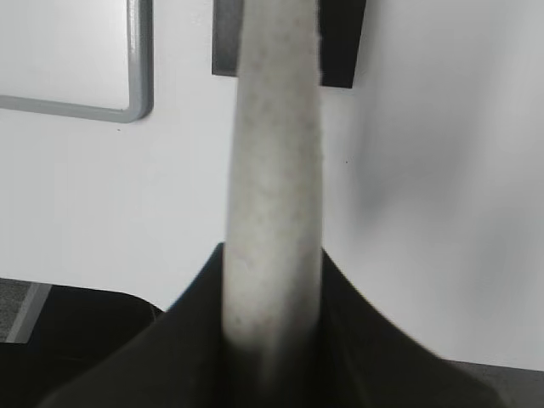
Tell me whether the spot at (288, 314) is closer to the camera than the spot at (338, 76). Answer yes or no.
yes

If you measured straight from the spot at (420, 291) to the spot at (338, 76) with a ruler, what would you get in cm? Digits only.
15.4

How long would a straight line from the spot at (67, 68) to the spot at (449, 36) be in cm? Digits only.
20.4

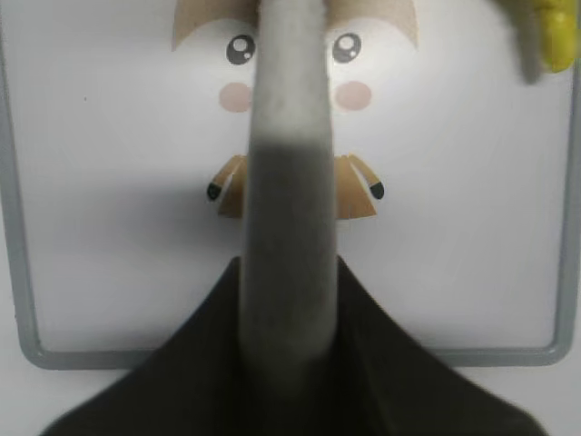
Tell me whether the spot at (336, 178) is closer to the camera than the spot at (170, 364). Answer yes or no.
no

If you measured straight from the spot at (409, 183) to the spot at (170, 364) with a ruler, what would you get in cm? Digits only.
11.8

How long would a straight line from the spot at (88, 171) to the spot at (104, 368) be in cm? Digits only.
8.1

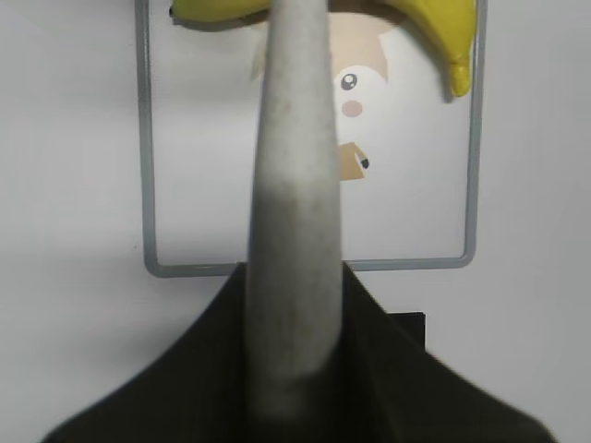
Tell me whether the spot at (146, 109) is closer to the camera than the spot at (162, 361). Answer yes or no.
no

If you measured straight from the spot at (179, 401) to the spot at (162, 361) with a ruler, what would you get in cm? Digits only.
1.3

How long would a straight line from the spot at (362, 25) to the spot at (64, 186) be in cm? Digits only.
21.2

